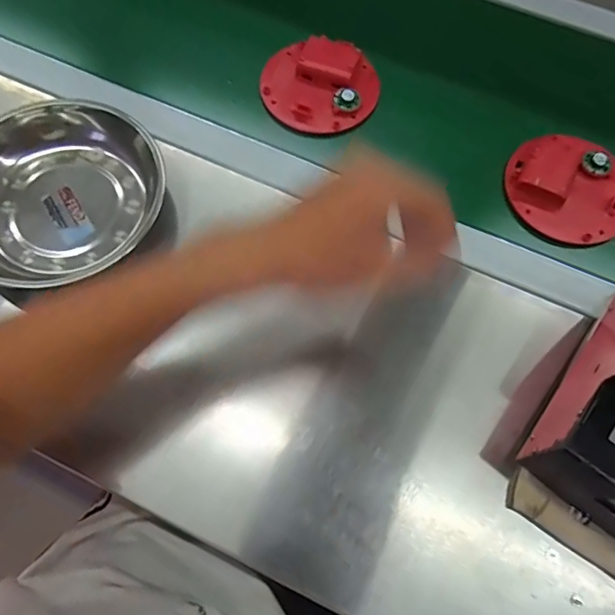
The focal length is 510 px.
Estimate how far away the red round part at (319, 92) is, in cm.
52.6
